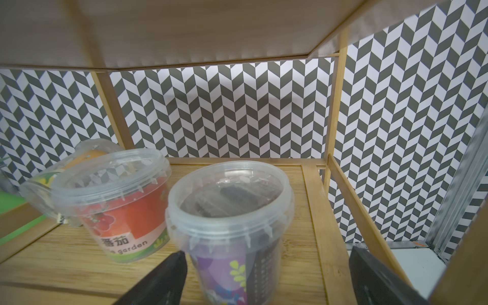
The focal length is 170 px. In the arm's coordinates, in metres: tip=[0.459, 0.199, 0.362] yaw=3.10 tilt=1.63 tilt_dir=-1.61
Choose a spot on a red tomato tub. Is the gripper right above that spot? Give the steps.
Red tomato tub: at (119, 211)
Spot straight below the gripper: (257, 303)
Error right in the image ≈ -0.092 m
Error up in the image ≈ 0.025 m
Image right, in the arm's axes = (cos(yaw), sin(yaw)) = (cos(3.10), sin(3.10)) = (-0.999, 0.042)
Image up, in the arm's axes = (-sin(yaw), cos(yaw)) = (-0.042, -0.999)
Move = error right · image right + error up · image up = -0.092 · (-0.999, 0.042) + 0.025 · (-0.042, -0.999) = (0.091, -0.029) m
New position = tip + move = (0.459, 0.199) + (0.091, -0.029) = (0.550, 0.170) m
Distance to move = √(0.091² + (-0.029)²) = 0.096 m
Lined up (within 0.02 m)? 0.096 ≥ 0.02, so no
